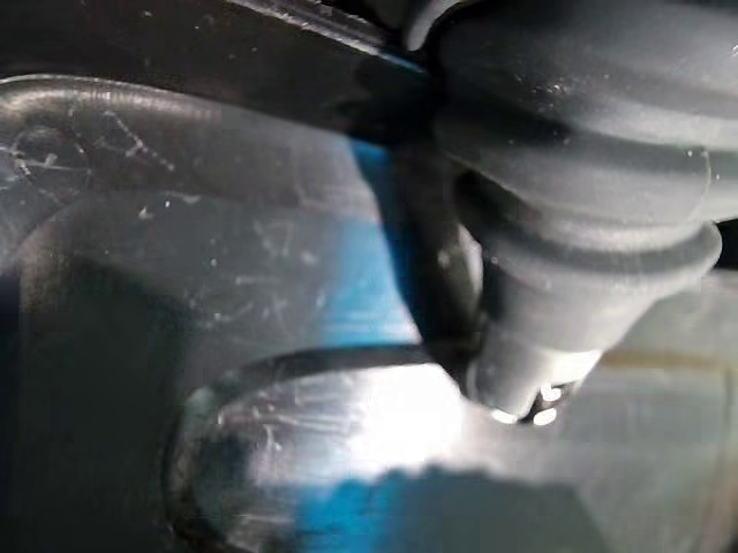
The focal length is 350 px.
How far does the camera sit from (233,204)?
0.288ft

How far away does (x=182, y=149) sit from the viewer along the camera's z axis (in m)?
0.081

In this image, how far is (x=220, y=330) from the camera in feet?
0.300

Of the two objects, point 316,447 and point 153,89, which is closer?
point 153,89

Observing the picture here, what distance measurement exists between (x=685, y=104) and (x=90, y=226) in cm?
11.5

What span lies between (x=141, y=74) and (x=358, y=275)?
0.214 feet

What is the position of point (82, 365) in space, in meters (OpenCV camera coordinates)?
(-0.072, 0.020, 0.085)

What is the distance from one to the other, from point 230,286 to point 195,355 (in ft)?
0.066

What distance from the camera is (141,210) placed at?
0.083 metres

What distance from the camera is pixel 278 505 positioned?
0.333ft

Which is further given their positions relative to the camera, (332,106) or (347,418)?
(347,418)

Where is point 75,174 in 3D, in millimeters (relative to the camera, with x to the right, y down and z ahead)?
(-68, -25, 79)

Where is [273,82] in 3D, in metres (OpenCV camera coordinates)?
(-0.022, -0.042, 0.073)

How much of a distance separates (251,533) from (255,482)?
17mm

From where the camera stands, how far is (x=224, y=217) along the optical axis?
87 mm

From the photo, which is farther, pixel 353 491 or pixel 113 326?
pixel 353 491

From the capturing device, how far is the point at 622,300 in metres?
0.064

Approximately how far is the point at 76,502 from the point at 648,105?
14.3 centimetres

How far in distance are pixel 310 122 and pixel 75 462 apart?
0.101 m

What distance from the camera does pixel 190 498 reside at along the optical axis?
0.309 ft

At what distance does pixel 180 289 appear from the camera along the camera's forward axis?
8.8cm
